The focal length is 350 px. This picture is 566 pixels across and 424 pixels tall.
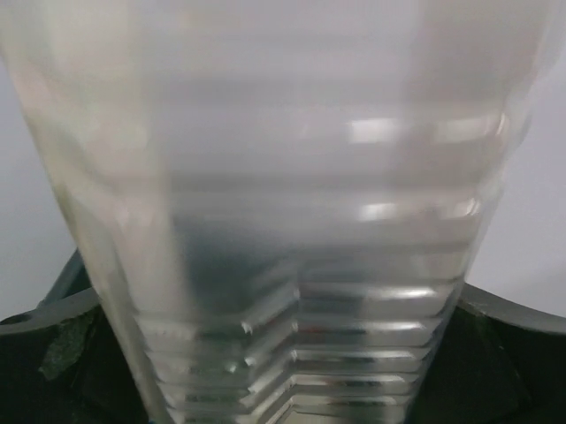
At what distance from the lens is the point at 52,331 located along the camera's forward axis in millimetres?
68

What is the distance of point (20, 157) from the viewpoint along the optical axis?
0.939 feet

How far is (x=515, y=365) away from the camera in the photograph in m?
0.063

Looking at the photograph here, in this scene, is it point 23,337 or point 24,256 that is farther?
point 24,256

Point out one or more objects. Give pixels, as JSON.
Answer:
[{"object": "clear ribbed bottle", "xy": [292, 220]}]

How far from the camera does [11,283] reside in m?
0.365

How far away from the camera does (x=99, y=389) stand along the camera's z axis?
8.3 centimetres

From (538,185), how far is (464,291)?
0.309m

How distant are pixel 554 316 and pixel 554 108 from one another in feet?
0.951

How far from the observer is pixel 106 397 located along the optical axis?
8.6 cm

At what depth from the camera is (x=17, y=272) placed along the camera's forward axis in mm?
357

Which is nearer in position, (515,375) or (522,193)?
(515,375)

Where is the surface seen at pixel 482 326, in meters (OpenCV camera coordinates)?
(0.042, 0.024, 0.073)

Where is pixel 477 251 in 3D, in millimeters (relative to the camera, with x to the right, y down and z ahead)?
(209, 40, 375)

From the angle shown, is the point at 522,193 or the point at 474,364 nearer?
the point at 474,364

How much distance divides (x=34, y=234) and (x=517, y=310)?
39.1 centimetres

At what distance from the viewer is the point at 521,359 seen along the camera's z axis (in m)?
0.061
